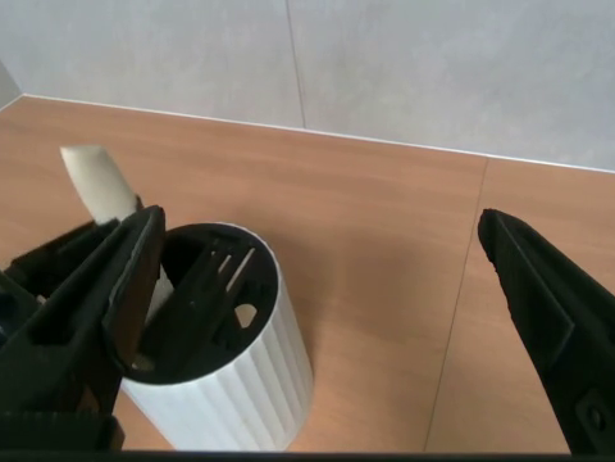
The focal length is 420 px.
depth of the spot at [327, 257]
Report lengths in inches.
approximately 23.3 in
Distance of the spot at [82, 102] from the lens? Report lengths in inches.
approximately 36.9 in
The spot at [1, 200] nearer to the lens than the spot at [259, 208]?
no
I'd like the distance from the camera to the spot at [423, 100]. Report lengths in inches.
approximately 23.6 in
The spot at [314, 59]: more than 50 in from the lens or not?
no
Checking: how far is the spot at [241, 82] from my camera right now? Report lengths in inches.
approximately 27.9 in
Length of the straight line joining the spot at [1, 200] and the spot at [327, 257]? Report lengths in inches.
approximately 26.8 in
